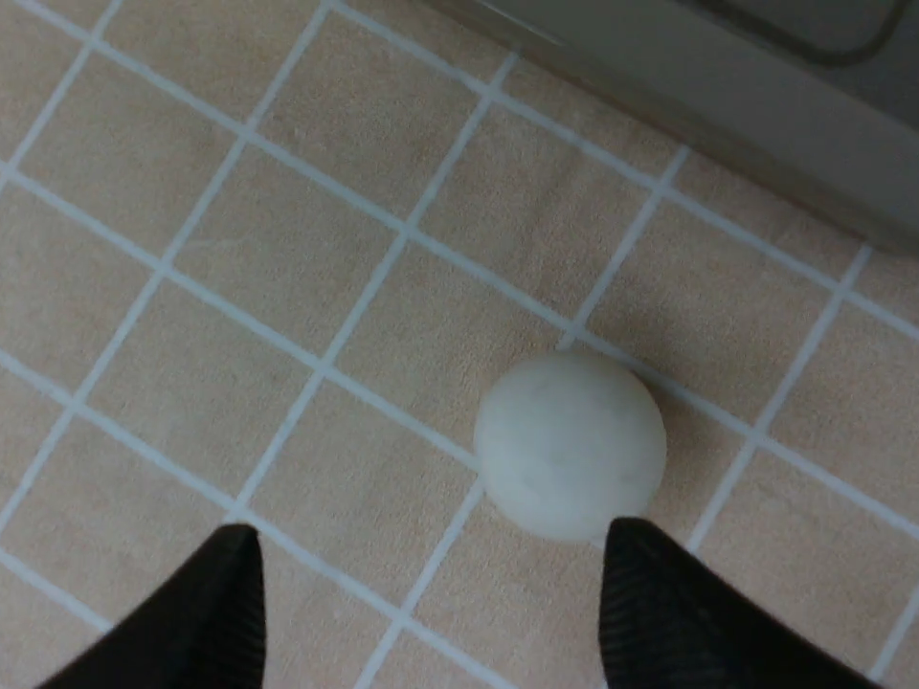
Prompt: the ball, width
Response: roughly 3.8 centimetres

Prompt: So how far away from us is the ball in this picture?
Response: roughly 16.8 centimetres

